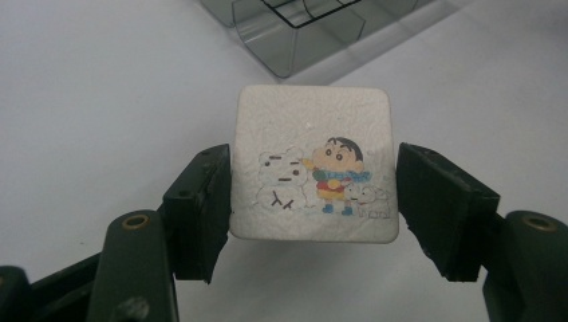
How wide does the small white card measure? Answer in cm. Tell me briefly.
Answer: 5.1 cm wide.
